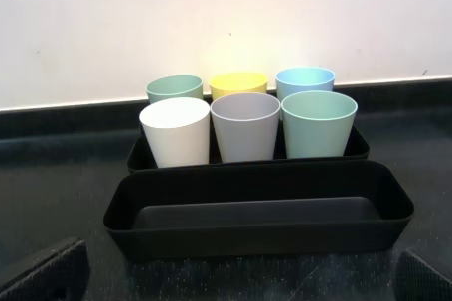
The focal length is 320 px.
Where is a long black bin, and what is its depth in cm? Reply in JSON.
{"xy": [251, 234], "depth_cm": 26.5}
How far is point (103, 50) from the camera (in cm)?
45.2
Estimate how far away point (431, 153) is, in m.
0.389
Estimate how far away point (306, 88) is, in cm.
37.3
